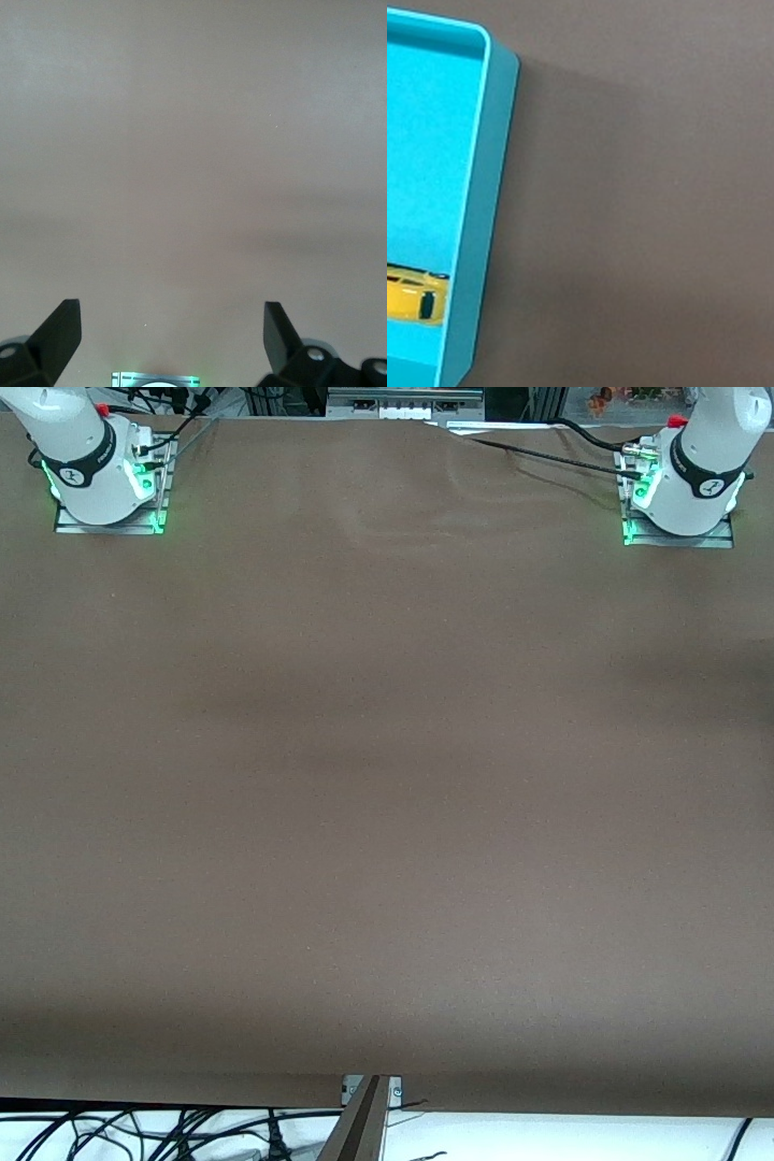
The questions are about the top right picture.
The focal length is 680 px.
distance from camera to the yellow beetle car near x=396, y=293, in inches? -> 24.2 in
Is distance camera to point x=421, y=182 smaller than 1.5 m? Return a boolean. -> true
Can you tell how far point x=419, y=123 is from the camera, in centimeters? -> 64.6 cm
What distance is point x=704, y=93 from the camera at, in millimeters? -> 588 mm
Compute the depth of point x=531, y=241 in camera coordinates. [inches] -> 25.0 in
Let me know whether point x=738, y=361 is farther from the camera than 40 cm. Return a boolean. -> true
